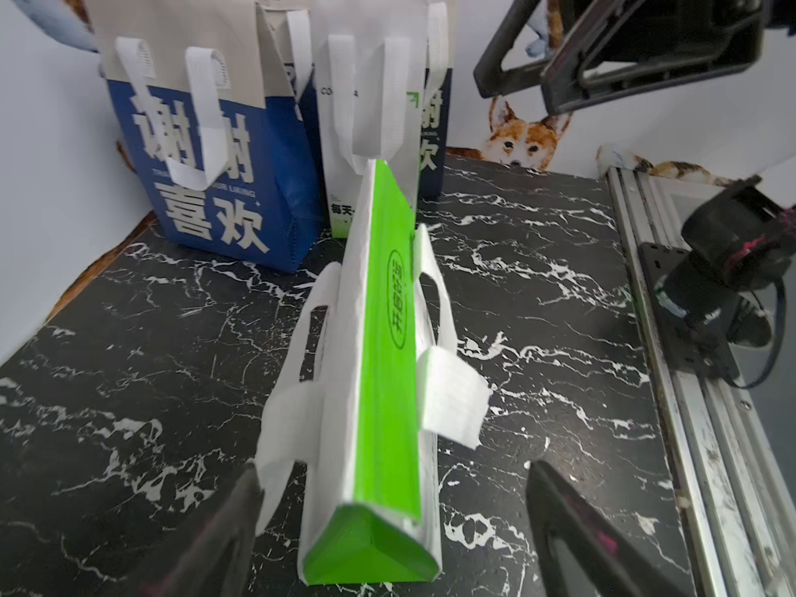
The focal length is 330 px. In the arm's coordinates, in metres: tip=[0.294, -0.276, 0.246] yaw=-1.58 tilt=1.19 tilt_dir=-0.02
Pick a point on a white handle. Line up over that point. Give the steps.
White handle: pixel (206, 71)
Where the gripper would land: (392, 558)
Error right in the picture ≈ -0.169 m
Error up in the picture ≈ 0.310 m
Picture right, in the arm's axes = (cos(yaw), sin(yaw)) = (cos(-1.58), sin(-1.58)) = (-0.009, -1.000)
Picture up, in the arm's axes = (-sin(yaw), cos(yaw)) = (1.000, -0.009)
Move = error right × picture right + error up × picture up = -0.169 × (-0.009, -1.000) + 0.310 × (1.000, -0.009) = (0.312, 0.166) m
Goal = tip + move = (0.294, -0.276) + (0.312, 0.166) = (0.606, -0.110) m
Length of the move = √(0.312² + 0.166²) = 0.353 m
Lined up to begin with (within 0.02 m)? 0.353 ≥ 0.02, so no
